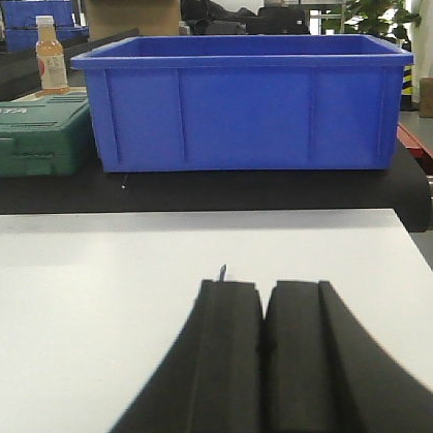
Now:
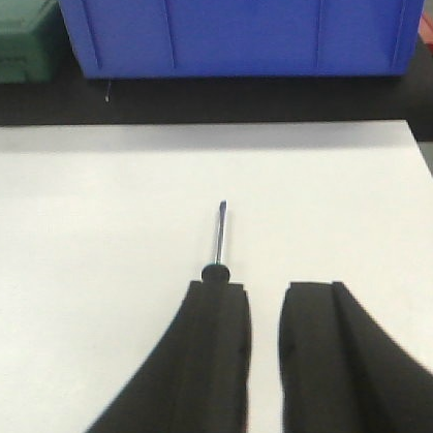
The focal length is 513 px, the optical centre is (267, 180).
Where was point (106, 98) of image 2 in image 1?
[123, 187]
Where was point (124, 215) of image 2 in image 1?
[132, 277]
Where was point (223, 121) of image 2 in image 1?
[227, 207]
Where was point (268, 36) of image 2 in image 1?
[267, 134]
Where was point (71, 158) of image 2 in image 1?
[86, 235]
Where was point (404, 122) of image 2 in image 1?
[391, 209]
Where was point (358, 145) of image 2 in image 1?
[349, 225]
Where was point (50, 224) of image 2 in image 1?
[63, 284]
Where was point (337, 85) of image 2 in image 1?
[329, 178]
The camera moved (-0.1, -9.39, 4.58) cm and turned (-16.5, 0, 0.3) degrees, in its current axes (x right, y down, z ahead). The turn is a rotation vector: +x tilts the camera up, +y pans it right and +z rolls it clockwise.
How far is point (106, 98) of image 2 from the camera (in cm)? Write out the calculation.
Same point in image 1: (123, 187)
Lens distortion: small
Without the rotation = (123, 187) rotated by (16.5, 0, -0.3) degrees = (117, 36)
Parallax in y = 36 - 98 = -62 px
Pixels from centre = 36 - 180 = -144 px
Depth = (focal length * move down - pixels from centre * move ahead) / parallax = (513 * (-9.39) - (-144) * 4.58) / (-62) = (-4817.07 - (-659.52)) / (-62) = -4157.55 / (-62) = 67.1 cm
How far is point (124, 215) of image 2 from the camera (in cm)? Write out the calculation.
Same point in image 1: (132, 277)
Lens distortion: small
Without the rotation = (132, 277) rotated by (16.5, 0, -0.3) degrees = (134, 129)
Parallax in y = 129 - 215 = -86 px
Pixels from centre = 129 - 180 = -51 px
Depth = (focal length * move down - pixels from centre * move ahead) / parallax = (513 * (-9.39) - (-51) * 4.58) / (-86) = (-4817.07 - (-233.58)) / (-86) = -4583.49 / (-86) = 53.3 cm
